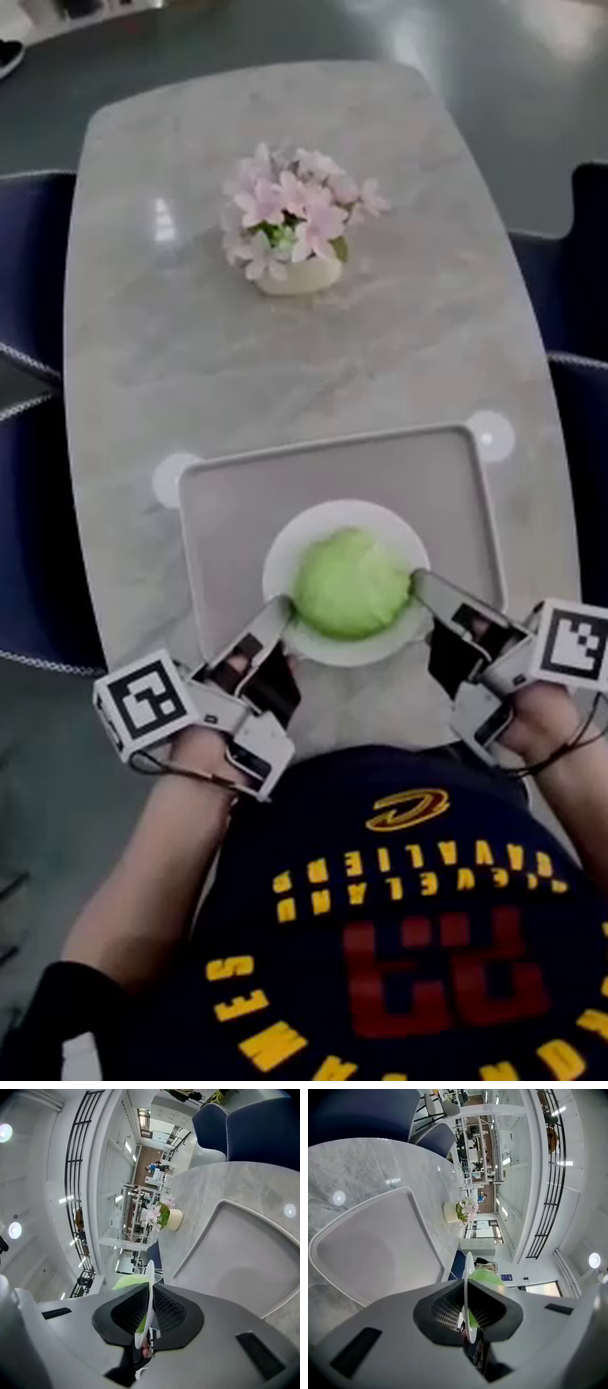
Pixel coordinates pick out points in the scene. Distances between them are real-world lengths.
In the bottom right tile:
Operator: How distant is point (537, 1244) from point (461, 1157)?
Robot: approximately 15.9 feet
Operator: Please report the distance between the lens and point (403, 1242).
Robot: approximately 0.8 feet
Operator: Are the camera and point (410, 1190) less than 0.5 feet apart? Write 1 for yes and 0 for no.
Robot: 0
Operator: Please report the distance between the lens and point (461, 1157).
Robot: approximately 9.3 feet
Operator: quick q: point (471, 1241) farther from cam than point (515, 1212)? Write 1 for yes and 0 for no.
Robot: 1
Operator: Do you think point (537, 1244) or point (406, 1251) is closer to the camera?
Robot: point (406, 1251)
